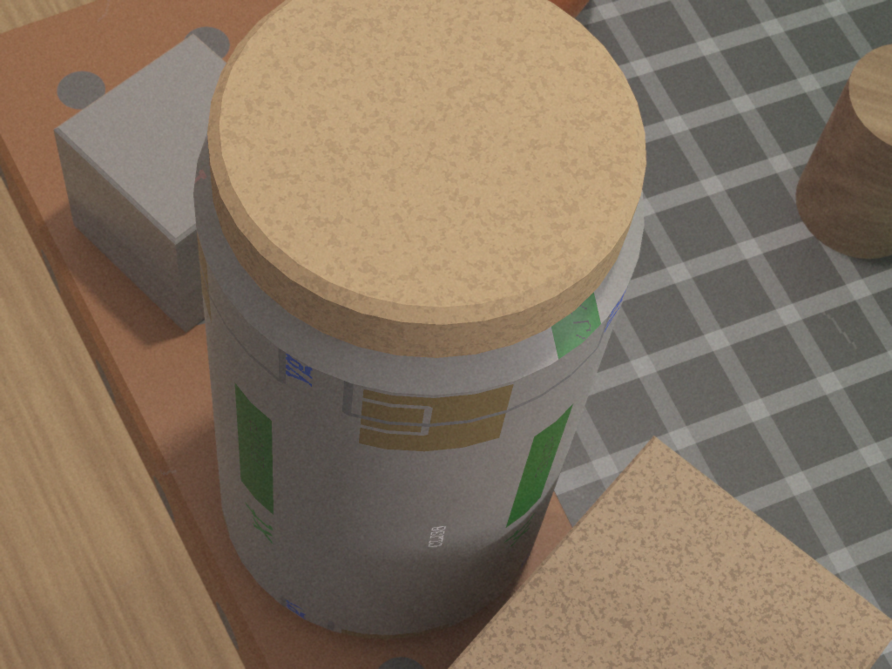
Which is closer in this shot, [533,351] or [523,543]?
[533,351]

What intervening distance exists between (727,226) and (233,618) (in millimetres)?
173

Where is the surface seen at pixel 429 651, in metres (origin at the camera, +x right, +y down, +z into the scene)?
(-0.004, 0.075, 0.379)

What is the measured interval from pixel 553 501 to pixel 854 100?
0.127 m

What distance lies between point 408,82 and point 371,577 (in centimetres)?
11.7

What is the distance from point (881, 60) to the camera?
1.360 ft

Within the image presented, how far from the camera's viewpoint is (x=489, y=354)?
10.38 inches

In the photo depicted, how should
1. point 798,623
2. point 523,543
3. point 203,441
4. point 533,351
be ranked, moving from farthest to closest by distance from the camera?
point 203,441
point 523,543
point 798,623
point 533,351

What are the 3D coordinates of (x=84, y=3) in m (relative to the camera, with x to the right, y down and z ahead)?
(-0.351, -0.322, 1.565)

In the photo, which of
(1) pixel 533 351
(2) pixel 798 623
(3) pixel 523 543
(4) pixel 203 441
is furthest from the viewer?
(4) pixel 203 441

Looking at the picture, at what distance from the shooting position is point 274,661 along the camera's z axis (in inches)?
14.77

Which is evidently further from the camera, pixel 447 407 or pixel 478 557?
pixel 478 557

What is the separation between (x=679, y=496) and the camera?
34.2 centimetres

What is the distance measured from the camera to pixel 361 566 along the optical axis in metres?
0.334

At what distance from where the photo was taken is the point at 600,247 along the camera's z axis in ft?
0.845

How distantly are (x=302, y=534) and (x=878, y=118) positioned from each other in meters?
0.184

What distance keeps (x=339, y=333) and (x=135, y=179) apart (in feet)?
0.469

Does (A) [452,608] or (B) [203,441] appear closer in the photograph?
(A) [452,608]

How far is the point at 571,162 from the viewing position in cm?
26.4

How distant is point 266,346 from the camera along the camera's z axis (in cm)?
26.9

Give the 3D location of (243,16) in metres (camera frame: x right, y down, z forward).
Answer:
(-0.059, -0.092, 0.466)

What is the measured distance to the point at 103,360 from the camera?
0.414 meters

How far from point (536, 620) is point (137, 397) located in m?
0.131
